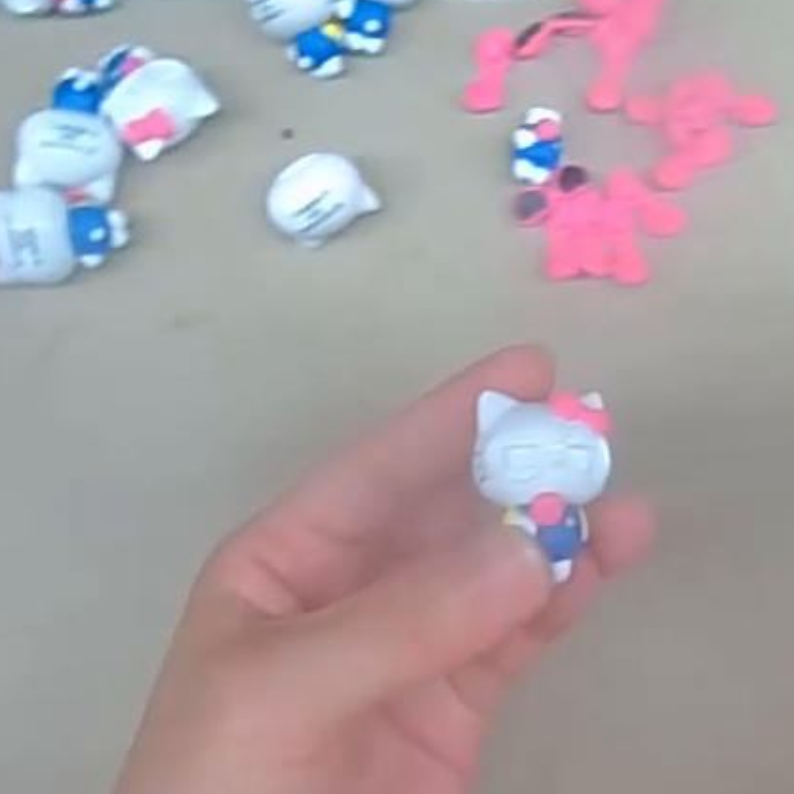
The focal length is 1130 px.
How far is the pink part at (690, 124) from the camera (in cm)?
32.0
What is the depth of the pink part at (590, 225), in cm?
31.6
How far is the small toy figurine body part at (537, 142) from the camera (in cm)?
31.7
